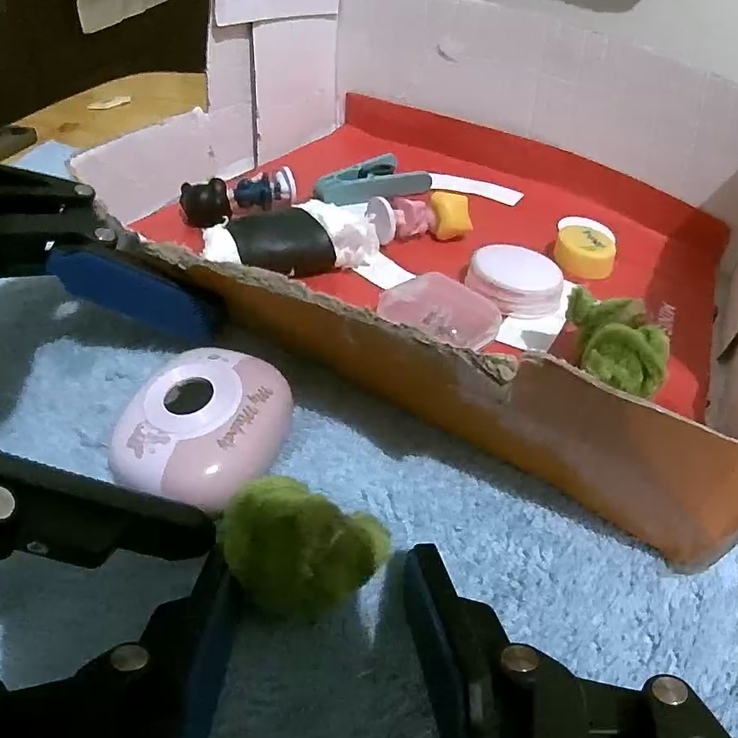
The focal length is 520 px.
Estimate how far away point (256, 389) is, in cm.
13.4
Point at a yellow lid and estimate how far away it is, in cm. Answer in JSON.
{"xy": [586, 247], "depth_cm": 20.0}
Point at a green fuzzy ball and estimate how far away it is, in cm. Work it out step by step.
Position in the image: (293, 549)
Opposite edges: (221, 517), (363, 584)
Size in the image = √((363 − 221)² + (584 − 517)²) = 157 px
Physical size ≈ 3.4 cm
Distance from the camera = focal length × physical size ÷ size in the image = 520 × 3.4 ÷ 157 = 11.3 cm
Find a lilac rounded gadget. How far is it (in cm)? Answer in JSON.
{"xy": [210, 420], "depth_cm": 12.6}
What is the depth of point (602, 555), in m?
0.125
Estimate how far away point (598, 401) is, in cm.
9.1
